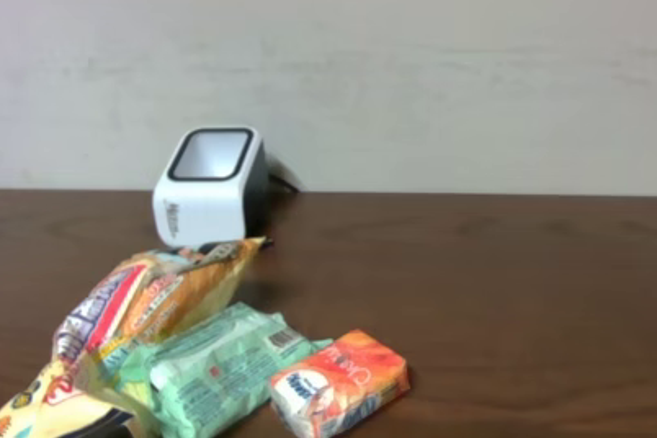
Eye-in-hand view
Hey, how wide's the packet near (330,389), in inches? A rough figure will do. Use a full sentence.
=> Width-wise, the packet near (330,389) comes in at 2 in.
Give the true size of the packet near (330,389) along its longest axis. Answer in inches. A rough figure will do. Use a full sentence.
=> The object referred to as the packet near (330,389) is roughly 3 in long.
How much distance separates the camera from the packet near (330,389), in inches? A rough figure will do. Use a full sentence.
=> The z-distance from the camera to the packet near (330,389) is 12 in.
